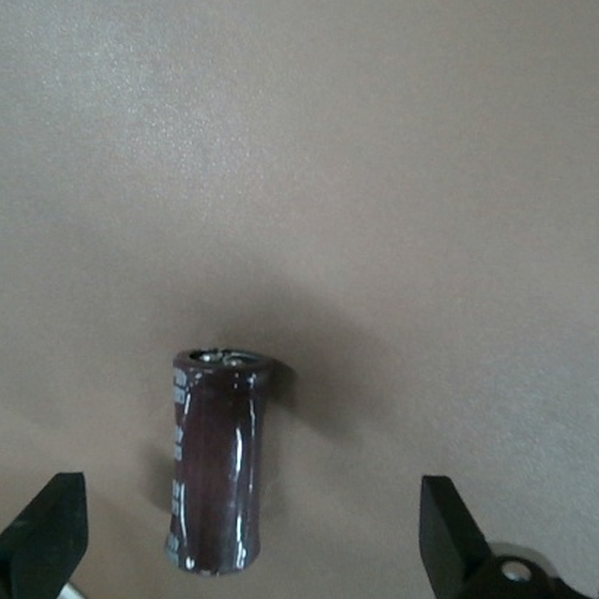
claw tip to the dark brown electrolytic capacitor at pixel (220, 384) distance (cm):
3.8
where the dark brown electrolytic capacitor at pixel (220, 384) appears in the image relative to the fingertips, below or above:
above
